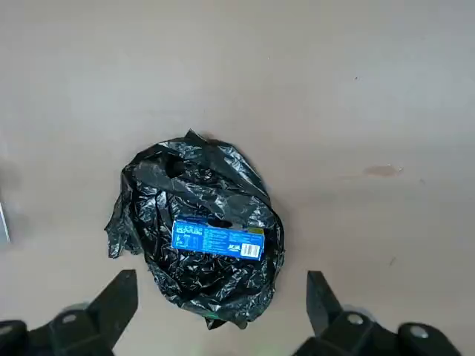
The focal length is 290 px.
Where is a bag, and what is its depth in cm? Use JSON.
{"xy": [200, 200], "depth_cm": 50.9}
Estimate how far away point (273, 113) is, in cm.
56.6
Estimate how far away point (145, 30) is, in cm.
53.6
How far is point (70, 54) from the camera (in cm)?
54.4
